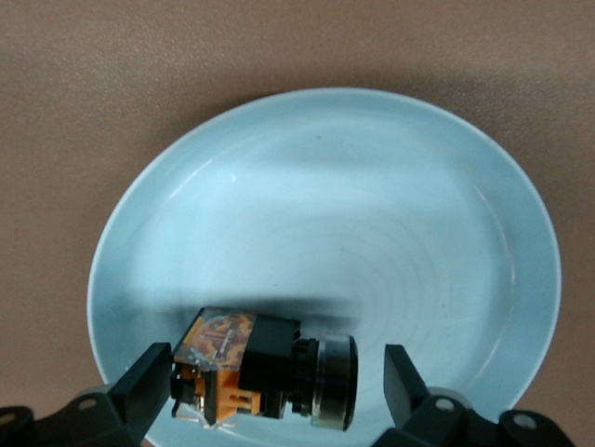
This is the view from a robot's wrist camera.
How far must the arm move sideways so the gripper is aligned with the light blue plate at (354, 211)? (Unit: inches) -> right by 1.3 inches
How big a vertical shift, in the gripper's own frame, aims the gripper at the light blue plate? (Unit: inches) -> up by 2.8 inches
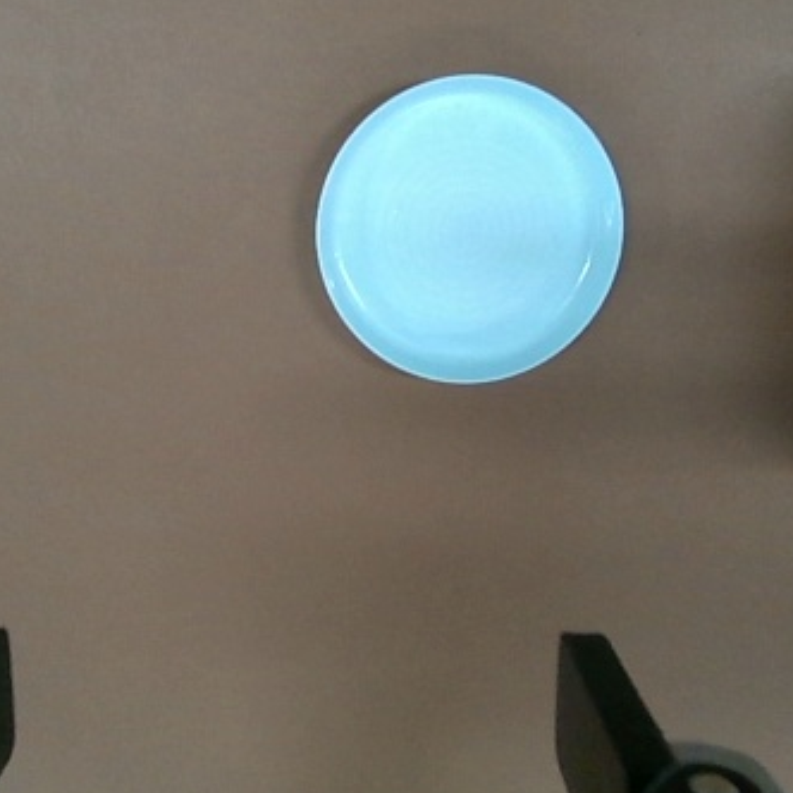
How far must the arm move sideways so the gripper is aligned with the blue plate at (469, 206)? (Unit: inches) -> right by 3.5 inches
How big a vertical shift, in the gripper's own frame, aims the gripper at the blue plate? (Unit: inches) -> up by 4.1 inches
